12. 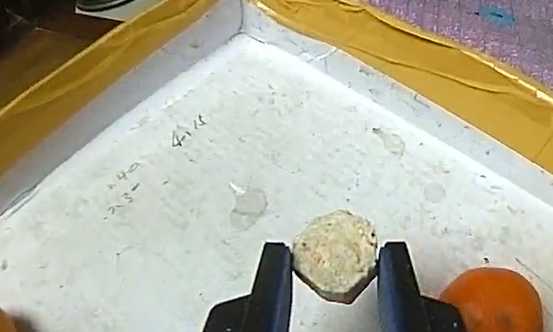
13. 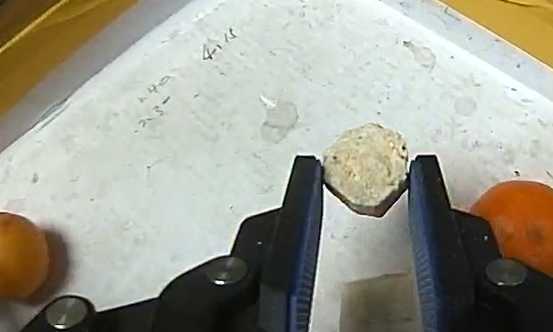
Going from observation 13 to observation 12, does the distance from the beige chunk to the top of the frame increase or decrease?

Increase.

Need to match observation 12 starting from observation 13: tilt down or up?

Up.

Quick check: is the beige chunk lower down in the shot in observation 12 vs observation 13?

Yes.

